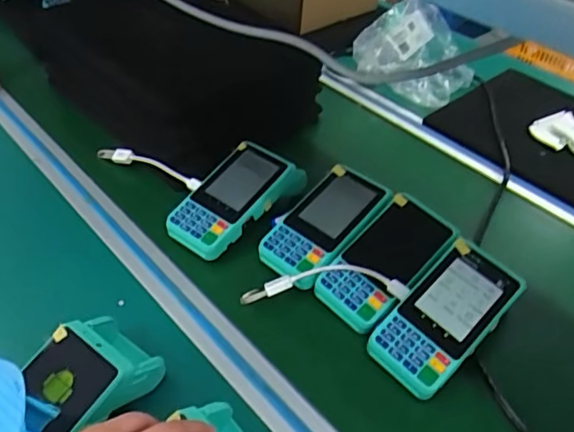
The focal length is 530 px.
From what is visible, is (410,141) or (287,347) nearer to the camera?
(287,347)

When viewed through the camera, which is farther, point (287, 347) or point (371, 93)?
point (371, 93)

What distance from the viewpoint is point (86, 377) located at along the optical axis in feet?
1.357

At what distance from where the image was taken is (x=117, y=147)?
68.4 cm

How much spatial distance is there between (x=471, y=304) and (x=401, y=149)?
1.097ft

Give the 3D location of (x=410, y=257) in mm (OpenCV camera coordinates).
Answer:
(125, 41, 538)

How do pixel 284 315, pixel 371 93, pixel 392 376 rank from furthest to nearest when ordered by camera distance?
pixel 371 93 > pixel 284 315 > pixel 392 376

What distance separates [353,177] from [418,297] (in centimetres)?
16.6

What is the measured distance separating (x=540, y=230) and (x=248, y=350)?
42.9 cm

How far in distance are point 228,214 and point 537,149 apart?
1.488 feet

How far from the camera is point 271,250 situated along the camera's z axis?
0.561 m

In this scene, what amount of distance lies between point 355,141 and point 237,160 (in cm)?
23.6

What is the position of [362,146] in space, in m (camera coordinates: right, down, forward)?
(0.111, -0.102, 0.786)

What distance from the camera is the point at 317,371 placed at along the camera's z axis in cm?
49.7

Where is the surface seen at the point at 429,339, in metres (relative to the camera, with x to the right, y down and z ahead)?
(0.128, 0.111, 0.480)

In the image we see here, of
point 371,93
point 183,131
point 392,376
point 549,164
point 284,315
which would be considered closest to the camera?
point 392,376

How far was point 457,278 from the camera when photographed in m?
0.505

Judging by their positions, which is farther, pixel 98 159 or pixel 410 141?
pixel 410 141

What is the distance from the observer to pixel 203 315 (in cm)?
52.2

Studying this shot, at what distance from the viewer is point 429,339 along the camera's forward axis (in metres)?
0.480

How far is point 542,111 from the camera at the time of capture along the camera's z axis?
80.7 centimetres

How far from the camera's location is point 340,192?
0.593m

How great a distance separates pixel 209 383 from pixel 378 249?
0.695ft
